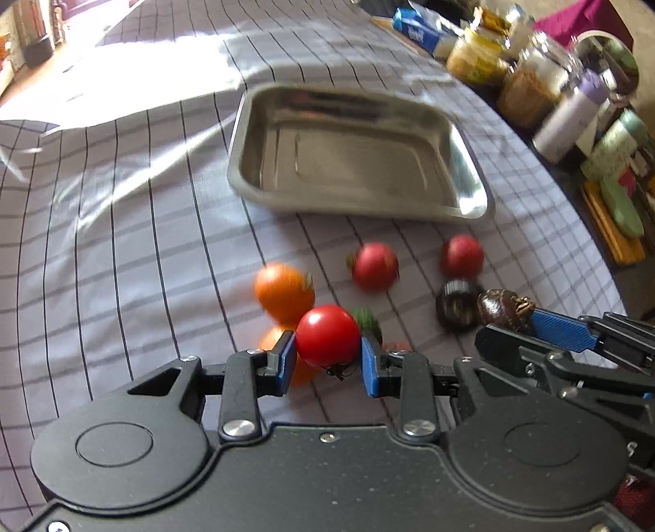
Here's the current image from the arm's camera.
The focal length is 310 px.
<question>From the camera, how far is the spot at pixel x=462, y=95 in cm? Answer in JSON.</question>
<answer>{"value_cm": 43.3}</answer>
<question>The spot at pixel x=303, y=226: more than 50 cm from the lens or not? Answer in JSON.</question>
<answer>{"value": false}</answer>
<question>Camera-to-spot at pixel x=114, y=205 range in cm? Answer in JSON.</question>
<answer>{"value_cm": 22.4}</answer>
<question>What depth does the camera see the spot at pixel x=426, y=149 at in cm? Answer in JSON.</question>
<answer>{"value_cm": 32.9}</answer>
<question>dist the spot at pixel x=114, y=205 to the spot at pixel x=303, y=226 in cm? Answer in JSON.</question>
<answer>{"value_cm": 17.8}</answer>
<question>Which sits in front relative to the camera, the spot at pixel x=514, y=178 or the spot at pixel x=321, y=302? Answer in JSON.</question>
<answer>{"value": "spot at pixel x=321, y=302"}</answer>
